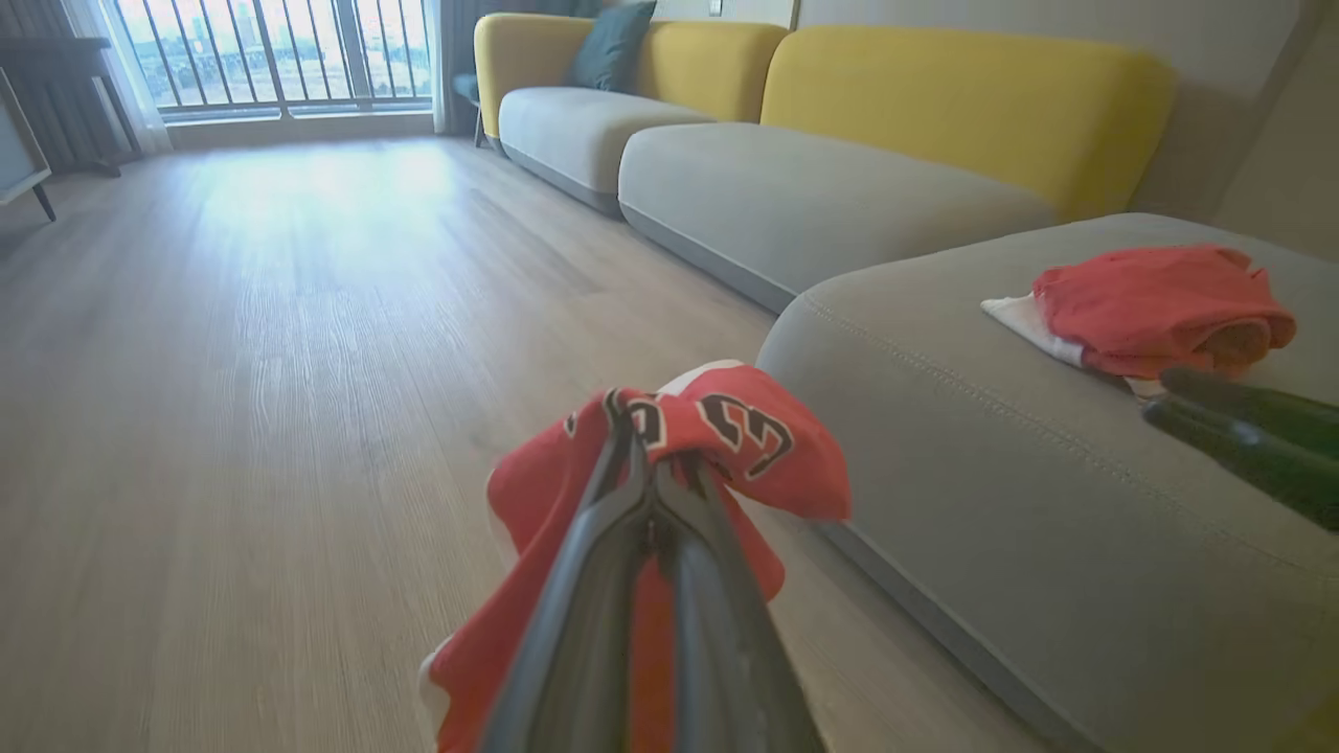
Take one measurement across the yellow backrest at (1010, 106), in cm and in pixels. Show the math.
True span: about 112.6 cm
Opposite edges: (787, 35), (1152, 152)
Span in pixels = sqrt((1152 - 787)^2 + (152 - 35)^2) = 383 px
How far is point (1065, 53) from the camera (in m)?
1.113
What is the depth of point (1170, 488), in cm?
36.6
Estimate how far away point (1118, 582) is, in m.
0.383
